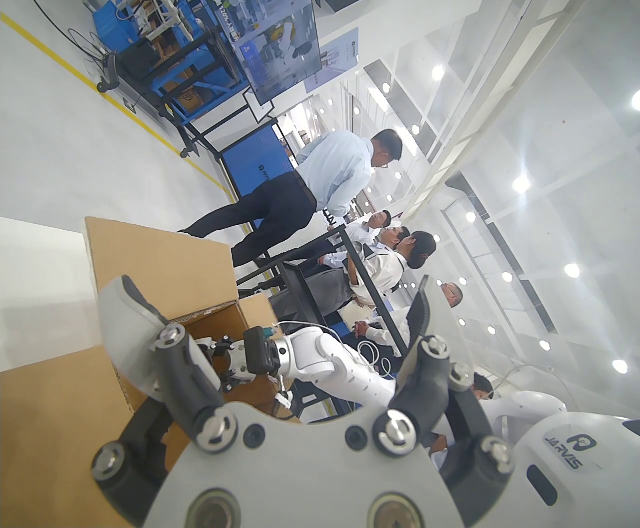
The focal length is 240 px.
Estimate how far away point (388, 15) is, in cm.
273.5
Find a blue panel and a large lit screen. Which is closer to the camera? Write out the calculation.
Blue panel: at (256, 168), depth ≈ 346.7 cm
Large lit screen: at (280, 45), depth ≈ 210.6 cm
Compare the depths: 210.6 < 346.7
Closer: large lit screen
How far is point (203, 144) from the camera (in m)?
3.23
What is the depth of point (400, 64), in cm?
424.4
